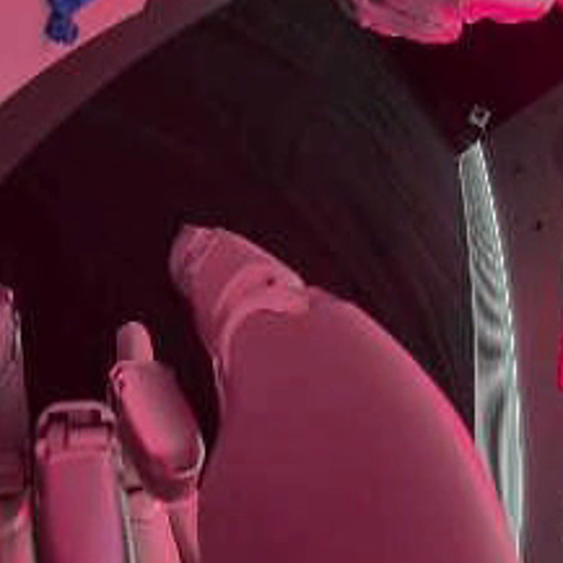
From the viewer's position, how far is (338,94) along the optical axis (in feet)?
4.928

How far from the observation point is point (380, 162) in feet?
5.048

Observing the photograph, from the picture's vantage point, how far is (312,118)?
1274 millimetres

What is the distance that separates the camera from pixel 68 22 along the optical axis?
22.4cm

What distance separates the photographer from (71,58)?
301mm

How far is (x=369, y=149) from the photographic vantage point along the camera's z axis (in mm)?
1511

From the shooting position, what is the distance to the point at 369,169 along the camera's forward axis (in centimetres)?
143.8

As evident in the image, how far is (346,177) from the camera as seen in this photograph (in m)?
1.289
